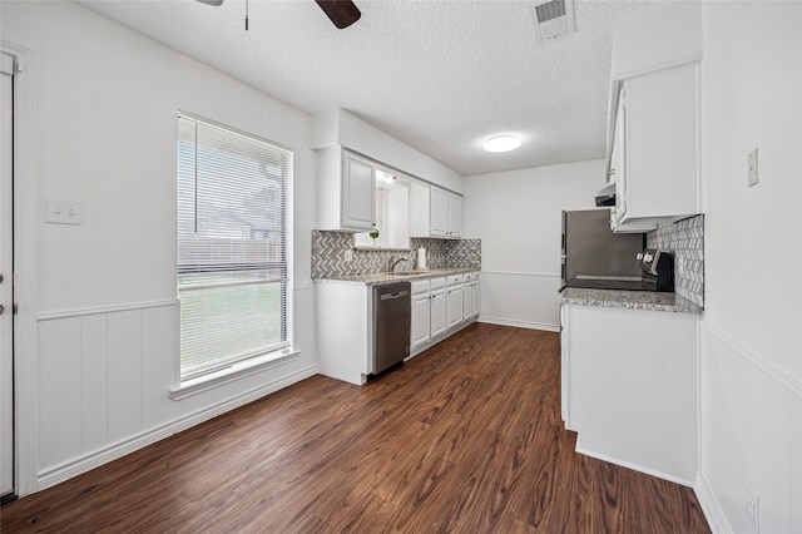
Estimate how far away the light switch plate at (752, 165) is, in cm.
105.3
